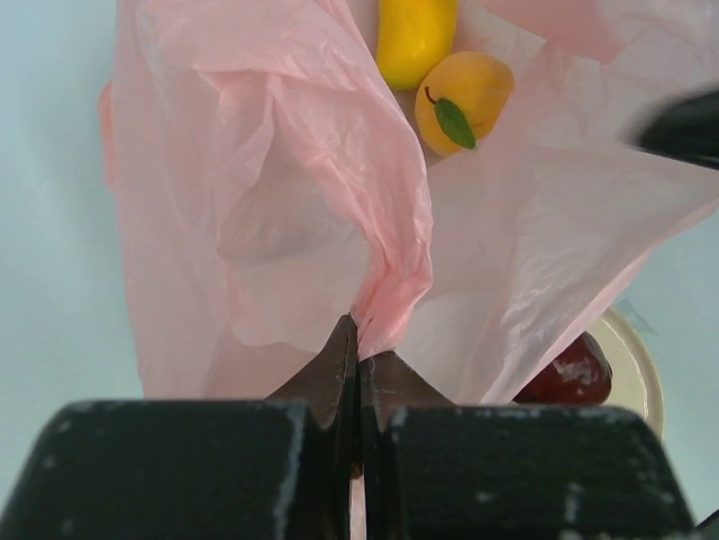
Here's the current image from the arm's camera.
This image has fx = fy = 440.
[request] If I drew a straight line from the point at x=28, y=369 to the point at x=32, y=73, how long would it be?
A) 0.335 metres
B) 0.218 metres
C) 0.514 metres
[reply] B) 0.218 metres
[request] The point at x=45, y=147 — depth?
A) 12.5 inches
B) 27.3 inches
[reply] A) 12.5 inches
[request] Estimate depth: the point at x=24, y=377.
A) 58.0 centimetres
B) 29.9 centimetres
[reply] B) 29.9 centimetres
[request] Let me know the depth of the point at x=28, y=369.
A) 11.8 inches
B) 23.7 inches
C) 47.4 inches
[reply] A) 11.8 inches
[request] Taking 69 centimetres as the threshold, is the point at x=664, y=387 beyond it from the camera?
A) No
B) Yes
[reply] A) No
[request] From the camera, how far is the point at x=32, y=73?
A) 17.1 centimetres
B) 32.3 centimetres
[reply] B) 32.3 centimetres
